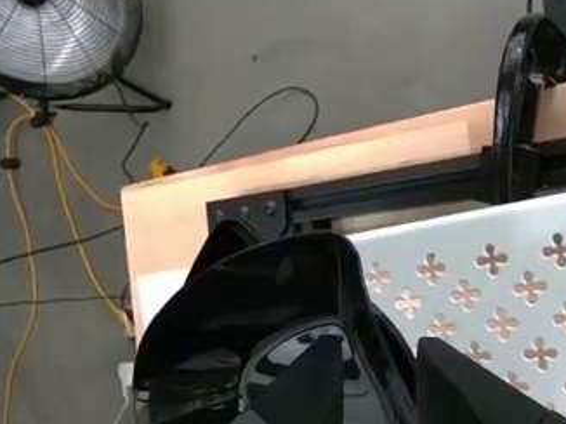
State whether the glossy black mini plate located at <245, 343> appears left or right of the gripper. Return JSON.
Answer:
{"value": "left"}
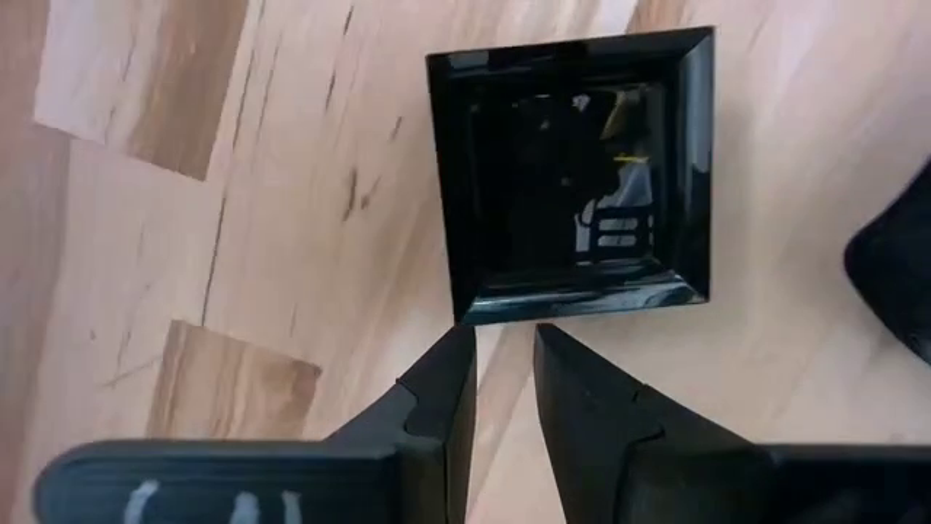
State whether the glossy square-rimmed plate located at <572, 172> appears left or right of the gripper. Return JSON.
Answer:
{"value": "right"}
